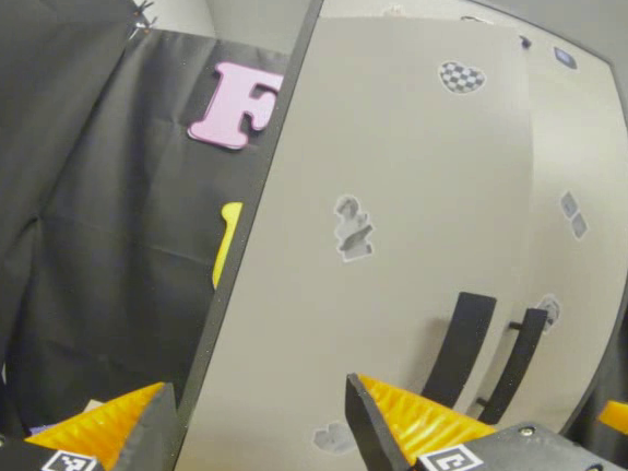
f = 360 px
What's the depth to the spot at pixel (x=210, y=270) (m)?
0.912 m or so.

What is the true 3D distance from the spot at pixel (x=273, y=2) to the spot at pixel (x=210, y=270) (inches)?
They're about 84.0 in apart.

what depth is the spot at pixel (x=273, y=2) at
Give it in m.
It's 1.878 m away.

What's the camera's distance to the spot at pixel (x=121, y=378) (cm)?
I'd say 80.5 cm.

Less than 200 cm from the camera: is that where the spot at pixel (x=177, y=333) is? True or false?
true

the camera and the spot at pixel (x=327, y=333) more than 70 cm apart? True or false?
false

